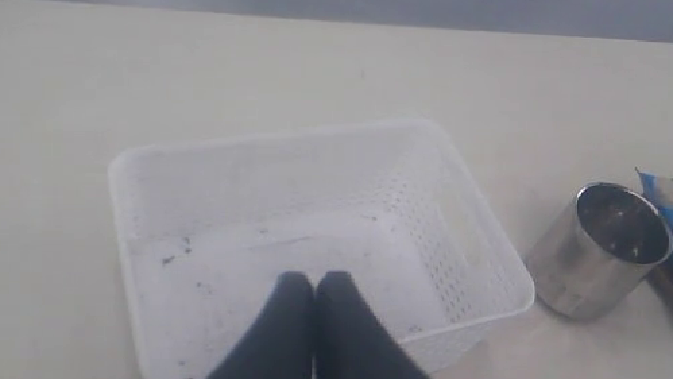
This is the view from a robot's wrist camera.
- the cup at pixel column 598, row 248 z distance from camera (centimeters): 43
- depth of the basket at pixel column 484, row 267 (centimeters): 42
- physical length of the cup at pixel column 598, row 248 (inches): 4
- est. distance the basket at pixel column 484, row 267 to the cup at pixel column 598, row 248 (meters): 0.07
